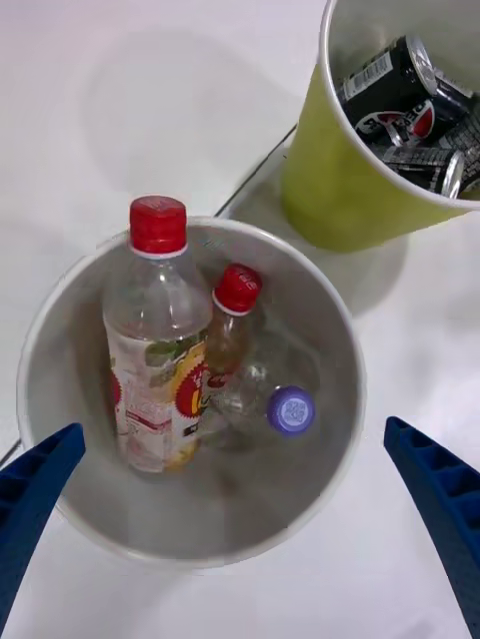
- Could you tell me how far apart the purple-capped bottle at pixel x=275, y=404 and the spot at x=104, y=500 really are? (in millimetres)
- 127 mm
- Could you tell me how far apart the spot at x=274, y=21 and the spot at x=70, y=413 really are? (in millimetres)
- 514 mm
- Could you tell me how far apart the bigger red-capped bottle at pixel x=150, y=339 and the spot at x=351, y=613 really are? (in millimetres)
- 451 mm
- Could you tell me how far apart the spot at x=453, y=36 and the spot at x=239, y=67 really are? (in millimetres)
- 258 mm
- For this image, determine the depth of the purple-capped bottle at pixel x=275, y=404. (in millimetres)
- 258 mm
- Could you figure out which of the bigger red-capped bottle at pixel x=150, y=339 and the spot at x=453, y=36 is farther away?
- the spot at x=453, y=36
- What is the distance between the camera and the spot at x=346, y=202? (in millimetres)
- 318 mm
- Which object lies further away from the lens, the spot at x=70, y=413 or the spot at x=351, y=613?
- the spot at x=351, y=613
